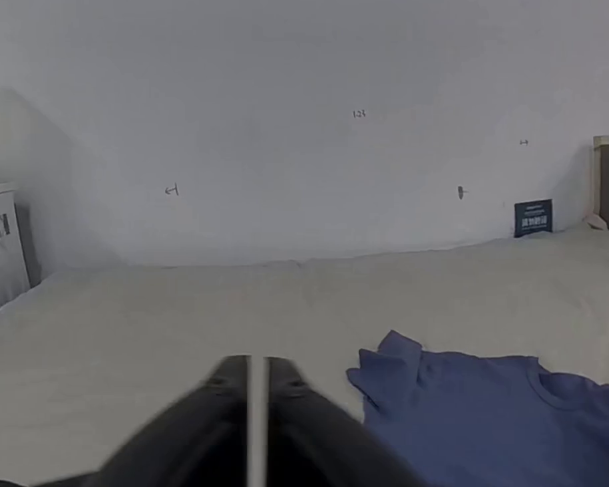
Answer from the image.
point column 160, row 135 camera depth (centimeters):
116
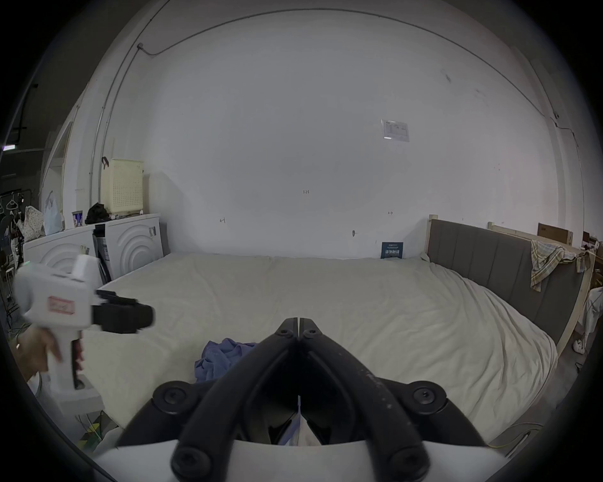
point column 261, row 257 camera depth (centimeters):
121
